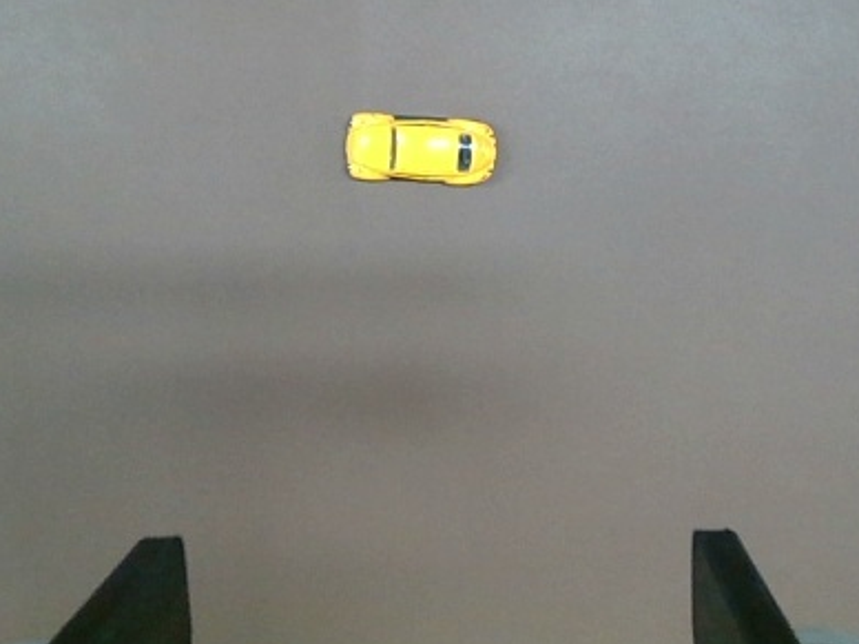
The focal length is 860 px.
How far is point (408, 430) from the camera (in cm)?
65.4
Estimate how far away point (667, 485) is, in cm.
64.9
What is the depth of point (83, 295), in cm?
65.4
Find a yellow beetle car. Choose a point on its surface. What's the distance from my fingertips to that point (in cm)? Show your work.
Where the fingertips would meet: pixel (442, 545), depth ~ 16.4 cm
Yellow beetle car: pixel (421, 149), depth ~ 58.9 cm
Ahead = object depth - fingertip depth = 58.9 - 16.4 = 42.5 cm
Right of the fingertips ~ -4.2 cm
Down from the fingertips ~ -11.8 cm
Total distance = sqrt(ahead**2 + right**2 + down**2) = sqrt(42.5**2 + (-4.2)**2 + (-11.8)**2) = 44.3 cm
